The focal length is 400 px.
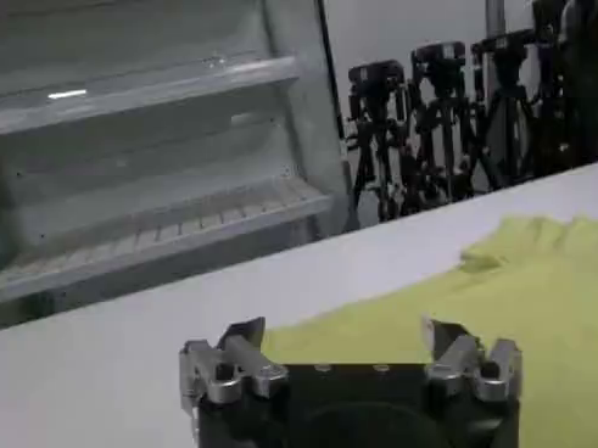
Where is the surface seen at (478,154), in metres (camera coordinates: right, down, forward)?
(0.677, -0.264, 1.481)

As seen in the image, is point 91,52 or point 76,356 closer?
point 76,356

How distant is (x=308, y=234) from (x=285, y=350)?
111.6cm

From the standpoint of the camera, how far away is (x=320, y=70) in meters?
0.975

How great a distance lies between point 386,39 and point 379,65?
1.953 feet

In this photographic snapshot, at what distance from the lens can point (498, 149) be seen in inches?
61.49

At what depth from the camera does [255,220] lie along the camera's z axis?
1.098 m

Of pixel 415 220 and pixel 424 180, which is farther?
pixel 424 180

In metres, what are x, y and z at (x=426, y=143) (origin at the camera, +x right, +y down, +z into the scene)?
(0.425, -0.268, 1.312)

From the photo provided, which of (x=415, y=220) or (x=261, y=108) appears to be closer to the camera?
(x=415, y=220)

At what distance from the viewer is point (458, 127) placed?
1.483 meters

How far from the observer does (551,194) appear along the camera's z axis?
639mm

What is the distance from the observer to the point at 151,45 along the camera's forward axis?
50.70 inches

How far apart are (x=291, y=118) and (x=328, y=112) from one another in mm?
363

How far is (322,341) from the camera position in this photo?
0.392 m

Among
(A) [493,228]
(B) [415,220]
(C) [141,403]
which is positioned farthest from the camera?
(B) [415,220]

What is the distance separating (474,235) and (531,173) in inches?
40.38

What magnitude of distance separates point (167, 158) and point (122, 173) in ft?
0.488

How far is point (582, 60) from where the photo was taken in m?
1.007

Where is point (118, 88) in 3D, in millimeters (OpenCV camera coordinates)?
(-561, -424, 1287)

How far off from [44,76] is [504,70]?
149.0cm

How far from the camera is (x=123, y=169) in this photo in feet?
4.373

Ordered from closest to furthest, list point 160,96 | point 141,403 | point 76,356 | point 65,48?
point 141,403, point 76,356, point 160,96, point 65,48
